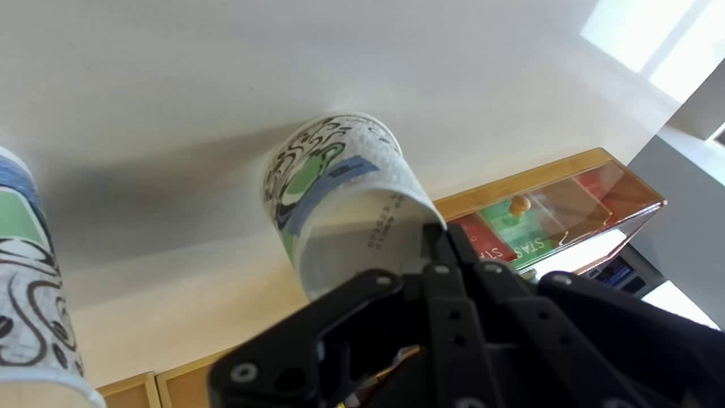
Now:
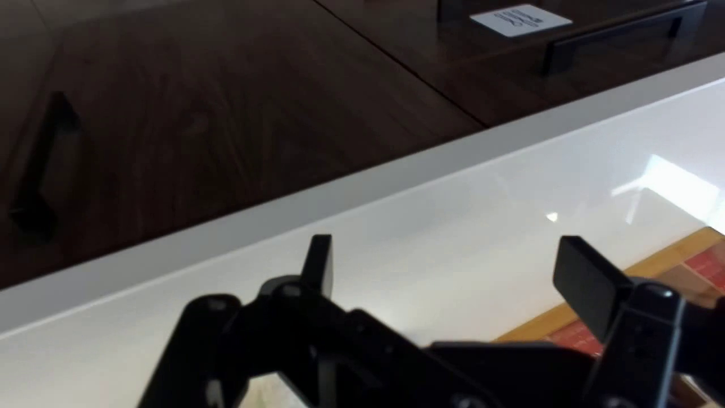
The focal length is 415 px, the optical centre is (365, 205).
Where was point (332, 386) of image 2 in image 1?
on the gripper
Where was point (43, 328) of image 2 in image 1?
out of view
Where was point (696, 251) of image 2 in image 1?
[587, 168]
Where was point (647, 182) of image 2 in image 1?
[589, 39]
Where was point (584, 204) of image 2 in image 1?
[523, 31]
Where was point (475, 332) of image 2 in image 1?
hidden
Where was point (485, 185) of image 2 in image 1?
out of view
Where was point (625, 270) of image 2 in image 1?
[521, 172]
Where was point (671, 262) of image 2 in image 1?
[566, 172]
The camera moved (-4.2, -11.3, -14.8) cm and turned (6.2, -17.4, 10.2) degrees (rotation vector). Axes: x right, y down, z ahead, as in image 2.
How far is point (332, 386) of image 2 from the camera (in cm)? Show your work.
Same point in image 1: it moves with the camera, so can't triangulate
Estimated depth: about 9.9 cm
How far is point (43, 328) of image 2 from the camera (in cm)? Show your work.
Same point in image 1: out of view, so can't triangulate
Estimated depth: about 24.2 cm
